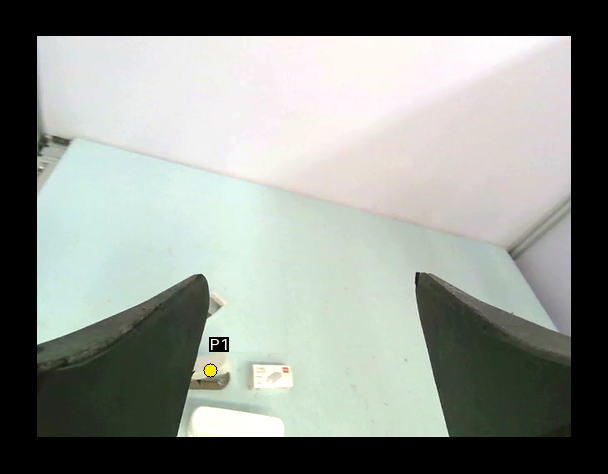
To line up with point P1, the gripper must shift left.
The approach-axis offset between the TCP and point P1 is 6.6 centimetres.
